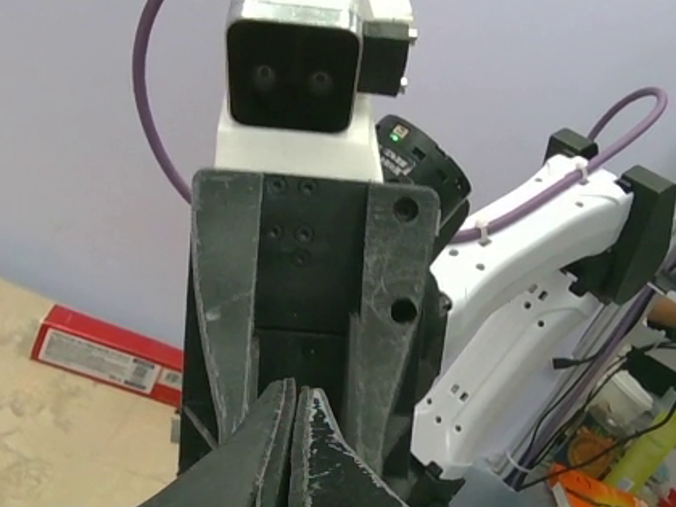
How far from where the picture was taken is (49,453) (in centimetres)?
54.0

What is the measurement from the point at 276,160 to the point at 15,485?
431 millimetres

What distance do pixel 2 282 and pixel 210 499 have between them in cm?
76.6

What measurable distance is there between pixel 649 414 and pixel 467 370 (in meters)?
0.716

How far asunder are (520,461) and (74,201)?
690 mm

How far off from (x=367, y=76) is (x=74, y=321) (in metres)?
0.549

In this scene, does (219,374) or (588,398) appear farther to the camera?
(588,398)

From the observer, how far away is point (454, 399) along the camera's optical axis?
517 mm

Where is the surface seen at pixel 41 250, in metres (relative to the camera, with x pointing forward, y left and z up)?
(0.792, 0.377, 0.004)

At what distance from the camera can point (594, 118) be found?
2.458 ft

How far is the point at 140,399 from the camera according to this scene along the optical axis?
66.8cm

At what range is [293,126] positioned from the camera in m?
0.219

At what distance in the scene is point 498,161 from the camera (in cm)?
76.2

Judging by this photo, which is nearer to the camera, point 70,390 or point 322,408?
point 322,408

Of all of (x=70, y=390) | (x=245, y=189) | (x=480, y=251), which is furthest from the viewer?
(x=70, y=390)

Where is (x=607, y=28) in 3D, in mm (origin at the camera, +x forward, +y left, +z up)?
(718, -301, 251)

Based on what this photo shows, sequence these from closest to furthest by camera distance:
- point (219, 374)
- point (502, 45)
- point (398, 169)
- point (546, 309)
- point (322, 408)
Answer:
1. point (322, 408)
2. point (219, 374)
3. point (398, 169)
4. point (546, 309)
5. point (502, 45)

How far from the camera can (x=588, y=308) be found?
49.3 cm

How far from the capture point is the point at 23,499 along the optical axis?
1.590 ft

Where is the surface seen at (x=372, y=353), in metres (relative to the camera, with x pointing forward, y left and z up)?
(0.175, -0.010, -0.028)

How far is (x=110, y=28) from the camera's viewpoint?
71.4 centimetres

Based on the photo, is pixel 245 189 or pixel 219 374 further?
pixel 245 189

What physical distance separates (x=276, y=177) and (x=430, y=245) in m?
0.054
